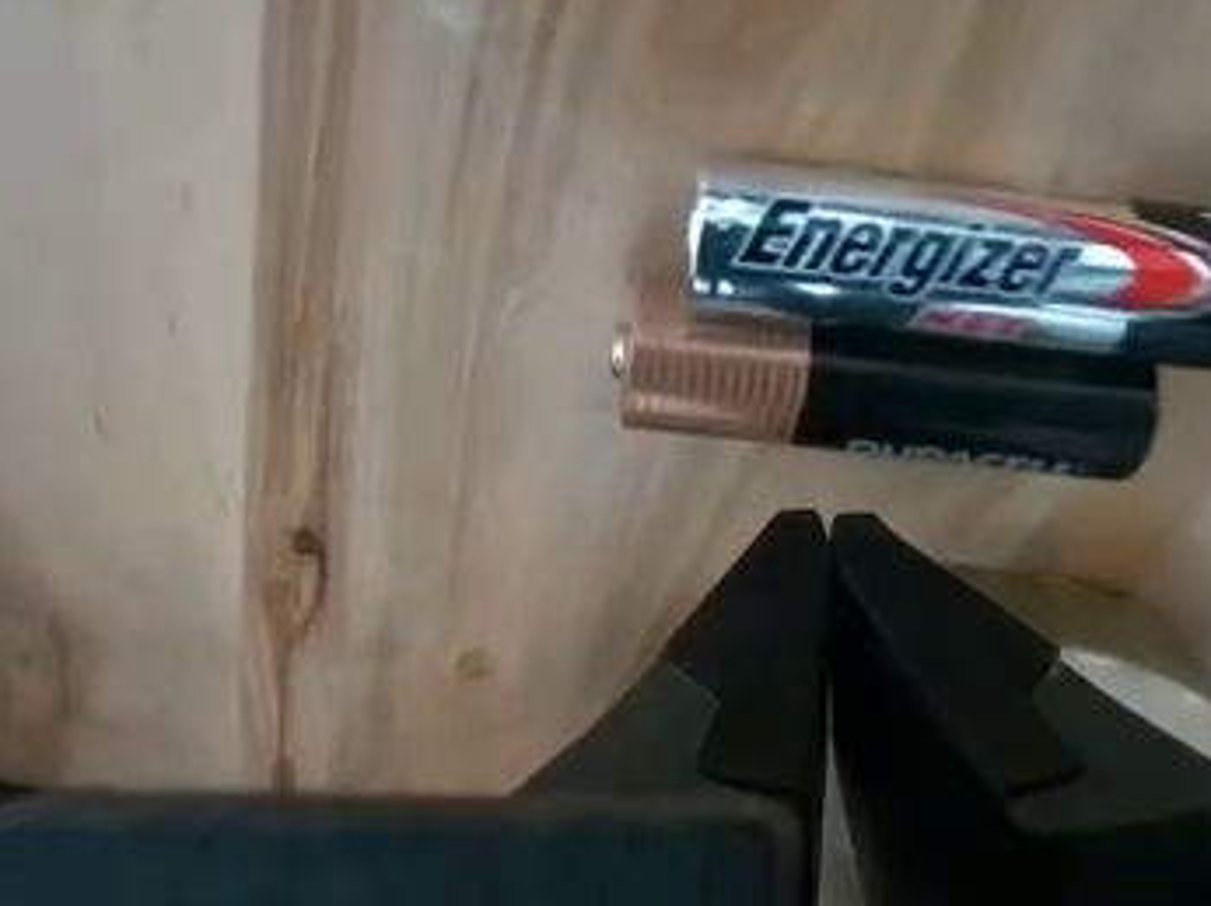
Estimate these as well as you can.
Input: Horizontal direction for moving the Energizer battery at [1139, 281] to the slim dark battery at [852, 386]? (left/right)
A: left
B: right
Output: A: left
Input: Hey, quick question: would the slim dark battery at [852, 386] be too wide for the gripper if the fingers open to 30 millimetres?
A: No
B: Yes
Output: A: No
